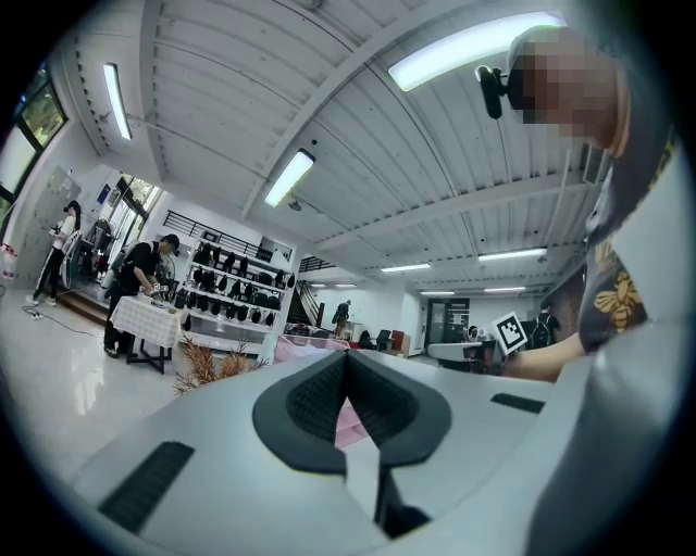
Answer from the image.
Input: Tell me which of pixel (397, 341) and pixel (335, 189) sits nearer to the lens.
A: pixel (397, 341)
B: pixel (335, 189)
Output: B: pixel (335, 189)
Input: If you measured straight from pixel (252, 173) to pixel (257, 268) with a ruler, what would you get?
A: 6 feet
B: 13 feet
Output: A: 6 feet
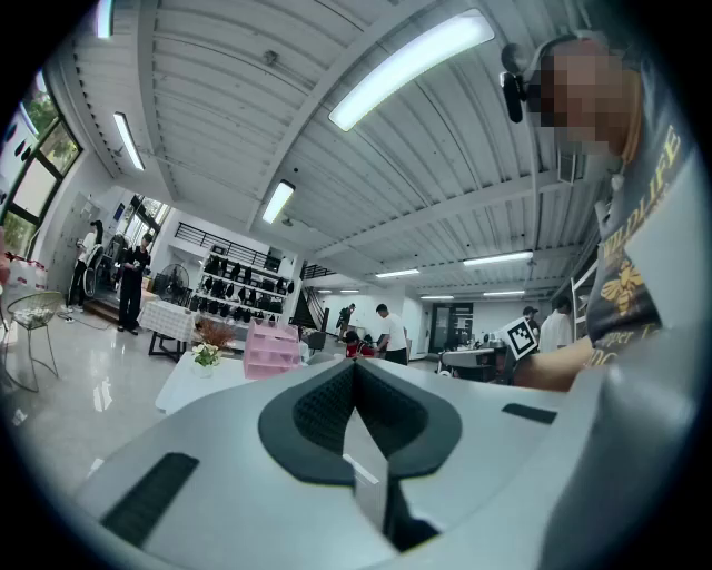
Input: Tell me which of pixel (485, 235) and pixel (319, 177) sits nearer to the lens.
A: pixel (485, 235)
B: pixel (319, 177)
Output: B: pixel (319, 177)
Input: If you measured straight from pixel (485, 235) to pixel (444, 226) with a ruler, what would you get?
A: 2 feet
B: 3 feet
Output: B: 3 feet
